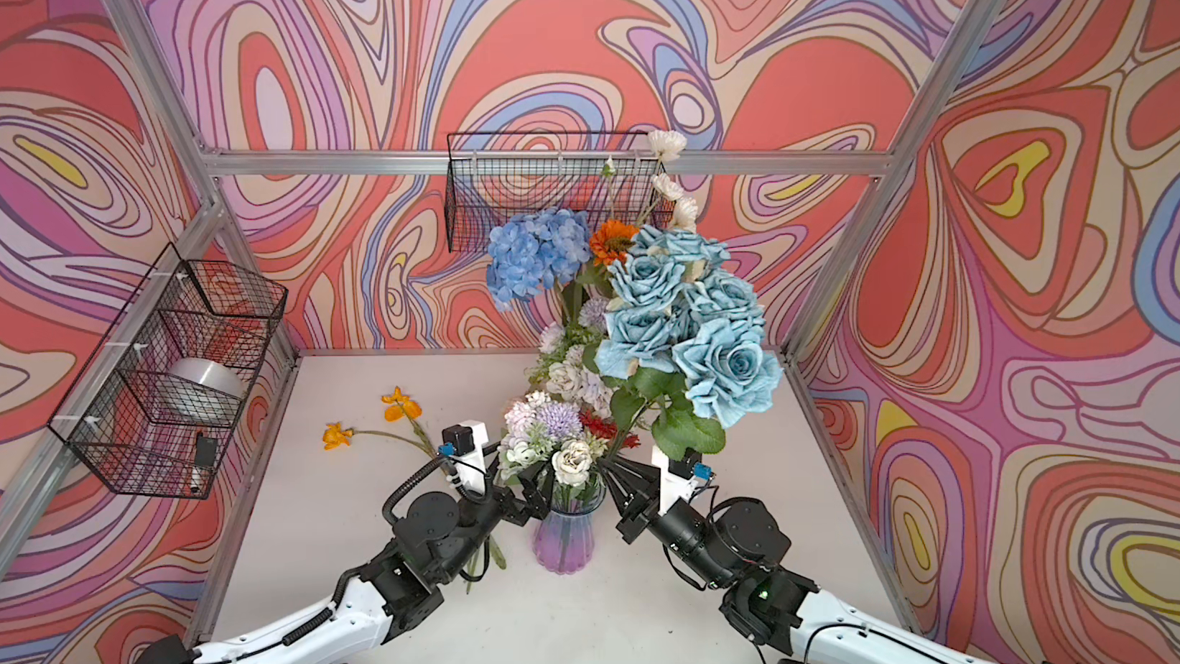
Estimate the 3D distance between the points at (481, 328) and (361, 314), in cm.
27.5
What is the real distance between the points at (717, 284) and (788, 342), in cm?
91.4
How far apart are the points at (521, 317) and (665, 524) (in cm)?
70.9
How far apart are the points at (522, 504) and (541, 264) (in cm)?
32.3
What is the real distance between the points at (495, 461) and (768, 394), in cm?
40.0
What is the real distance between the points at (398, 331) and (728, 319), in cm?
90.7
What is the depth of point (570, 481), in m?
0.678
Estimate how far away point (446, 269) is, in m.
1.117
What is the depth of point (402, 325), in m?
1.225
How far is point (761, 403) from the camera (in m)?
0.448
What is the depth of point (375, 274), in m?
1.125
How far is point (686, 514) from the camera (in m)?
0.624
